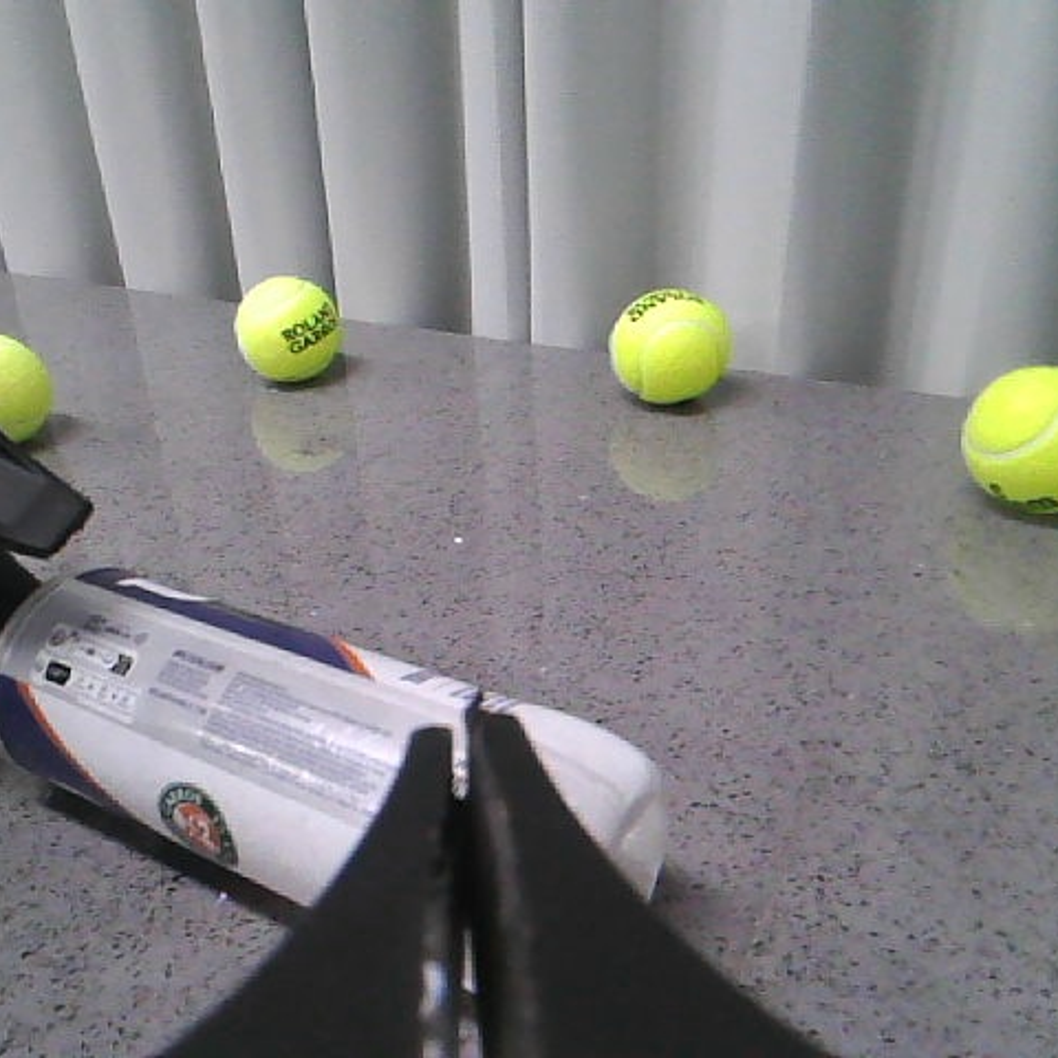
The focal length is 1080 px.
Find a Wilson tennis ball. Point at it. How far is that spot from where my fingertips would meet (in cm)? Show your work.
Where the fingertips would meet: at (474, 801), depth ≈ 11.7 cm
Wilson tennis ball: at (1043, 439), depth ≈ 48.0 cm
Ahead = object depth − fingertip depth = 48.0 − 11.7 = 36.3 cm
Right of the fingertips ≈ 25.9 cm
Down from the fingertips ≈ -6.0 cm
Total distance = √(ahead² + right² + down²) = √(36.3² + 25.9² + (-6.0)²) = 45.0 cm
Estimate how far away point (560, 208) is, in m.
0.711
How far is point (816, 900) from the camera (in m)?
0.321
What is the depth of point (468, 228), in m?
0.774
